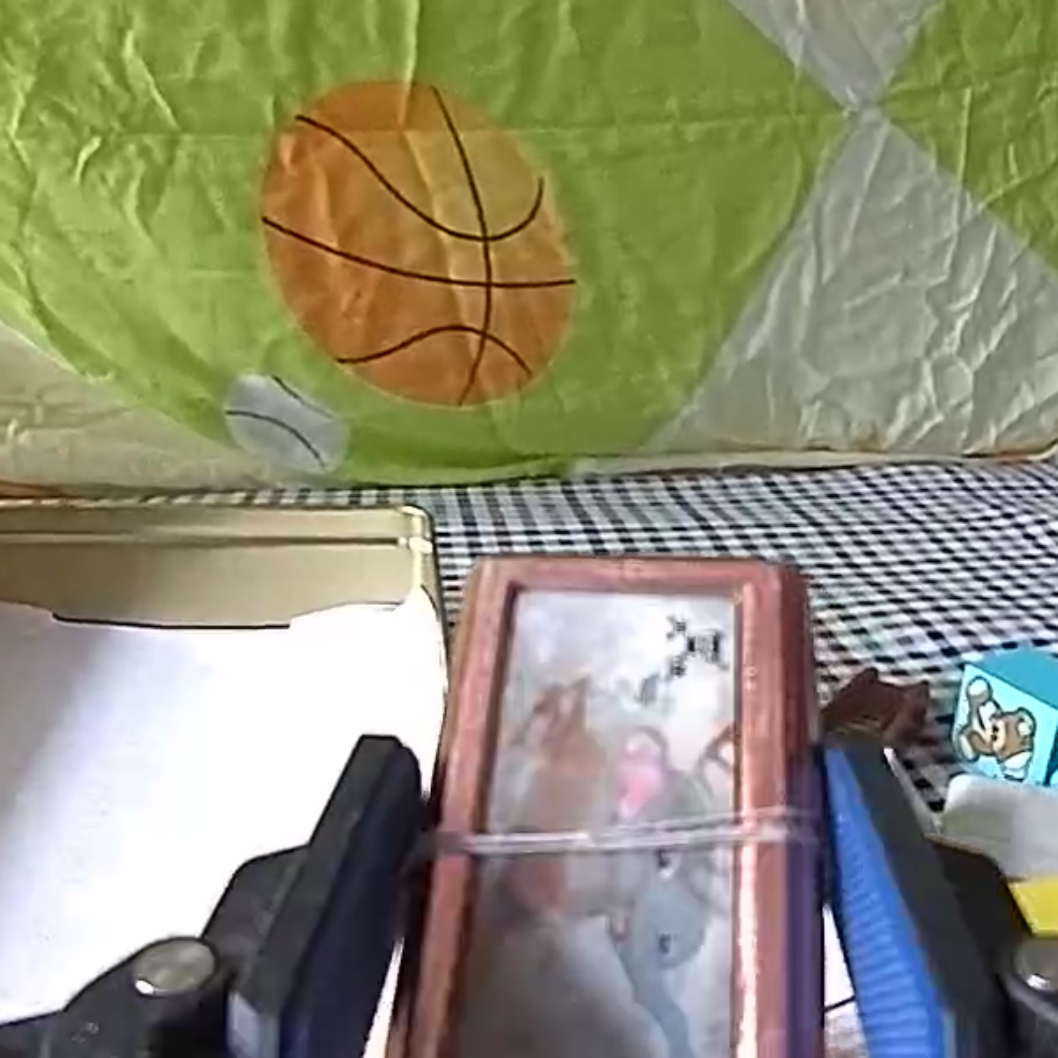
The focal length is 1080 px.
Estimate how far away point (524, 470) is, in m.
0.567
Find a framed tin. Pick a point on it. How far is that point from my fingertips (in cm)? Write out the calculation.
Where the fingertips would meet: pixel (612, 768), depth ≈ 13.1 cm
Framed tin: pixel (610, 979), depth ≈ 9.7 cm
Ahead = object depth - fingertip depth = 9.7 - 13.1 = -3.4 cm
Right of the fingertips ≈ 0.0 cm
Down from the fingertips ≈ 1.3 cm
Straight-line distance = √(ahead² + right² + down²) = √((-3.4)² + 0.0² + 1.3²) = 3.6 cm
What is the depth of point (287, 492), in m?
0.542
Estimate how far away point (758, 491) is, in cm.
58.2
